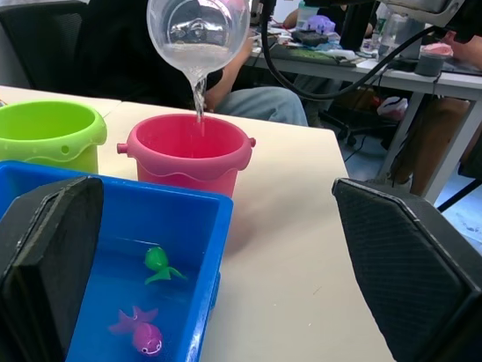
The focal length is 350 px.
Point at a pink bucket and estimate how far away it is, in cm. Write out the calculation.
Position in the image: (192, 163)
Edges: (128, 140), (248, 161)
Size in the image = √((248 − 128)² + (161 − 140)²) = 122 px
True size ≈ 11.1 cm
Distance from the camera = focal length × true size ÷ size in the image = 350 × 11.1 ÷ 122 = 31.8 cm
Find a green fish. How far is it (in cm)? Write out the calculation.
Position in the image: (157, 262)
Edges: (161, 248), (165, 279)
Size in the image = √((165 − 161)² + (279 − 248)²) = 31 px
True size ≈ 2.4 cm
Distance from the camera = focal length × true size ÷ size in the image = 350 × 2.4 ÷ 31 = 27.1 cm
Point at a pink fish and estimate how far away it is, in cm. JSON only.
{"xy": [146, 335], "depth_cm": 22.0}
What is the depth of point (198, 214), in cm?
26.7
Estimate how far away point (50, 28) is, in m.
0.91
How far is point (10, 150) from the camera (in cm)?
29.1
